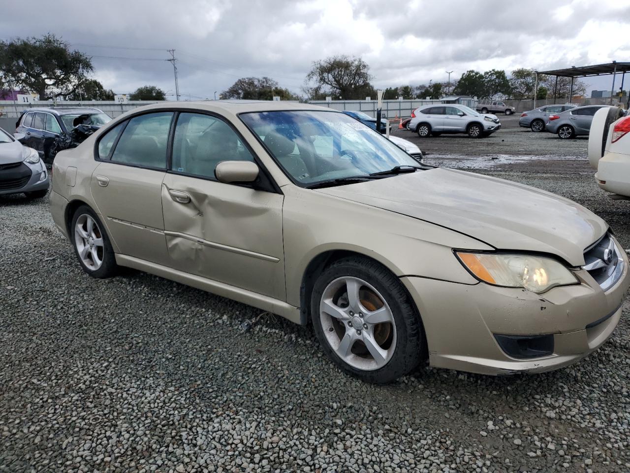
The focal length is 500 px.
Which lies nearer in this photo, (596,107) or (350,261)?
(350,261)

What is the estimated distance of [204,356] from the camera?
3.09 metres

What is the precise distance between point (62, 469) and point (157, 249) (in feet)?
5.89

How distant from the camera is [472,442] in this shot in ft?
7.45

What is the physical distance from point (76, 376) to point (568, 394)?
273 centimetres

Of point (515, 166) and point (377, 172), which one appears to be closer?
point (377, 172)

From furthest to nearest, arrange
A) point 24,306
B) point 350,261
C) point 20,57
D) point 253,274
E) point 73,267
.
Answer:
point 20,57 > point 73,267 > point 24,306 > point 253,274 > point 350,261

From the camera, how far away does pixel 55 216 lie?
15.6ft

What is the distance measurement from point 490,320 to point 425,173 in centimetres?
150

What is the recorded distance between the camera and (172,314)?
3723 mm

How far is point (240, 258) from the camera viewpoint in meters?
3.13

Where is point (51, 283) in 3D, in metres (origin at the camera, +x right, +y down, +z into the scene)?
(-2.34, 0.42, 4.42)

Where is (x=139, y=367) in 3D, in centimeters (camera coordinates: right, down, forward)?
(-105, 78, 297)

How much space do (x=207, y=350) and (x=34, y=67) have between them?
55.4 m

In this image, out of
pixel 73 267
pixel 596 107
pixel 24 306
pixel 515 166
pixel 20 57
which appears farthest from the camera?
pixel 20 57

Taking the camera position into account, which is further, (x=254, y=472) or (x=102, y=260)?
(x=102, y=260)

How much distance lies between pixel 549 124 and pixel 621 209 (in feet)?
57.6

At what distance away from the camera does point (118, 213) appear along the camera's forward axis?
3.94m

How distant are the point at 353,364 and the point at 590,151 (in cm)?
495

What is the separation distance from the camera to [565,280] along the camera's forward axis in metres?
2.34

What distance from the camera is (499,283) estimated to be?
7.47 ft

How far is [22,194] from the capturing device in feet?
32.6

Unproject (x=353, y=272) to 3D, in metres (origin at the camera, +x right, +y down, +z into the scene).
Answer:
(0.20, 0.19, 2.61)
